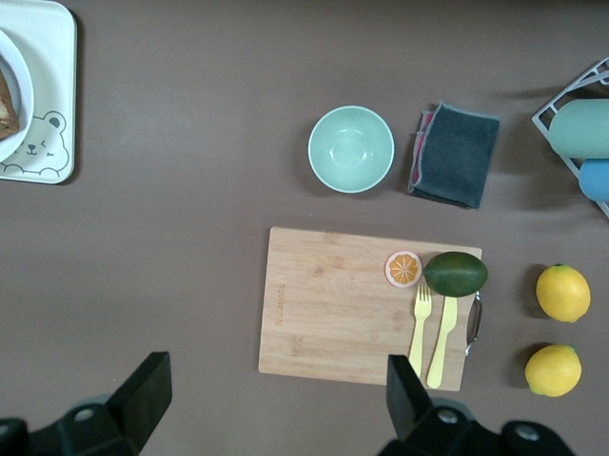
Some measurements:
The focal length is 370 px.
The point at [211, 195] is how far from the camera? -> 58.1 centimetres
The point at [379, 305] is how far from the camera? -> 58.2 centimetres
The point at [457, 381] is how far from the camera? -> 59.6 centimetres
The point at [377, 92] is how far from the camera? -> 56.1 centimetres
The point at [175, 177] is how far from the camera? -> 57.9 centimetres
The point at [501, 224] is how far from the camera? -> 57.9 centimetres
